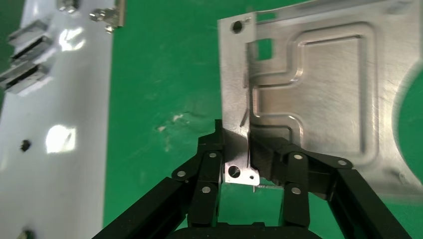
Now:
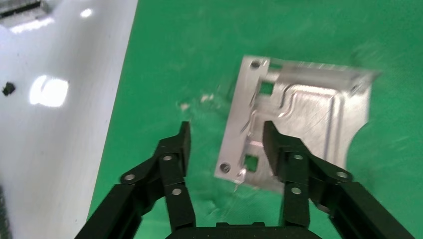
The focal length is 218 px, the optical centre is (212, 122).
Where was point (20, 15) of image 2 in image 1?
[24, 81]
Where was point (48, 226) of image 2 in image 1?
out of view
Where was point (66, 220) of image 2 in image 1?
out of view
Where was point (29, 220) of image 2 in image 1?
out of view
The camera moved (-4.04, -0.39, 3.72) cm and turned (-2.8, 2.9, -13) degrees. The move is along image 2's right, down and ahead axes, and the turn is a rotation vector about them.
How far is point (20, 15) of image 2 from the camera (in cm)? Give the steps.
In image 1: (24, 81)
Lens distortion: small
With the camera's turn undone = (24, 81) rotated by (2.8, -2.9, 13) degrees = (17, 22)
Disparity in y = 22 − 15 = 7 px, too small to triangulate
Estimated depth ≈ 43.2 cm
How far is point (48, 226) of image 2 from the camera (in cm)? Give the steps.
In image 1: out of view, so can't triangulate
Estimated depth ≈ 31.2 cm
